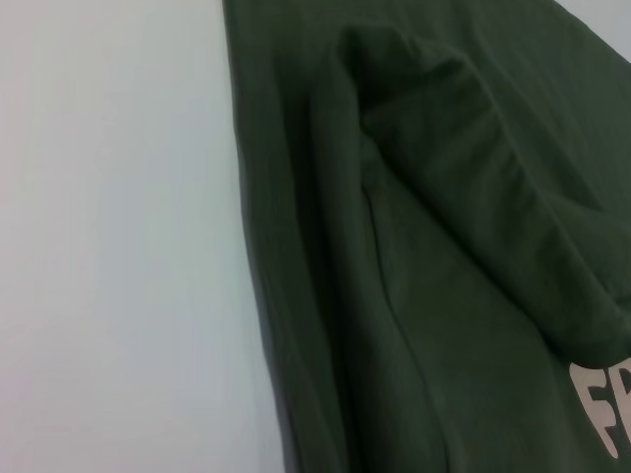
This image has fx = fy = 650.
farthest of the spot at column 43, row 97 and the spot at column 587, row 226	The spot at column 587, row 226
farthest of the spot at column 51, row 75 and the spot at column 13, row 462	The spot at column 51, row 75
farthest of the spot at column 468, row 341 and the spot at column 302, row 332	The spot at column 468, row 341
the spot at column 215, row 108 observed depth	9 inches
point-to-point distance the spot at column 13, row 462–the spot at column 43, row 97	4 inches
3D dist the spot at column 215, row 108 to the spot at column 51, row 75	2 inches
